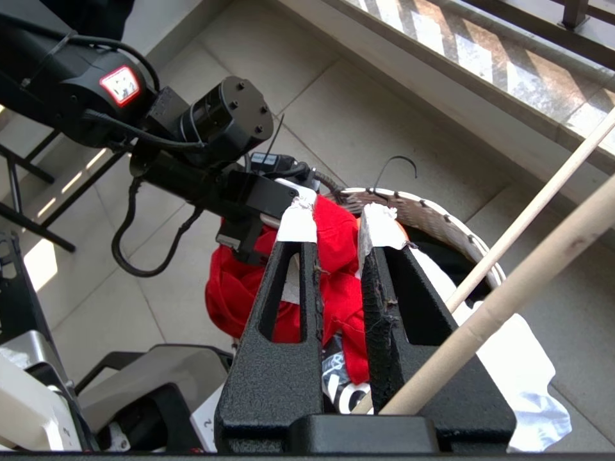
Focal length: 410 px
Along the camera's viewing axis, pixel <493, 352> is 41.8 cm out.
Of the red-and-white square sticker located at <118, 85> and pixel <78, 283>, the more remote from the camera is pixel <78, 283>.
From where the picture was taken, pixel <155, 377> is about 71.7 cm away.
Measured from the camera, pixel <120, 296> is 117.4 cm away.
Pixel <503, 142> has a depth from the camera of 72.0 cm.
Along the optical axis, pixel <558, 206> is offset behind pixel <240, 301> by 24.3 cm.
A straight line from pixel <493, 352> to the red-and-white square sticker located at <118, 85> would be 41.3 cm long.
